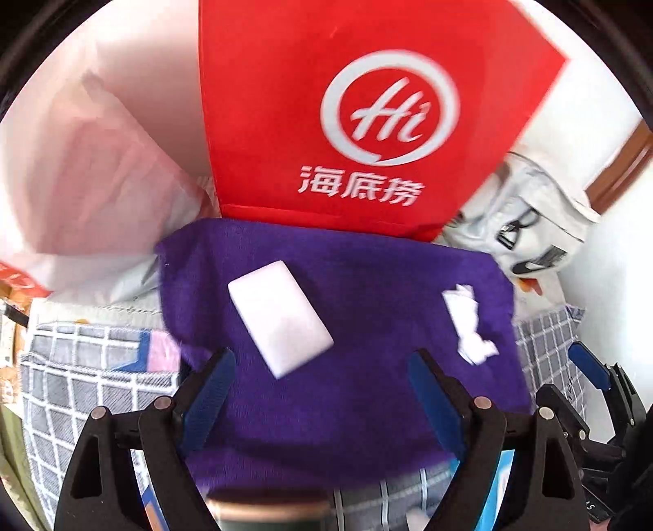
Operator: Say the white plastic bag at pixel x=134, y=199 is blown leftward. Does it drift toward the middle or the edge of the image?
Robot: the edge
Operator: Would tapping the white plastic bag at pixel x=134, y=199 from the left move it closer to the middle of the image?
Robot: yes
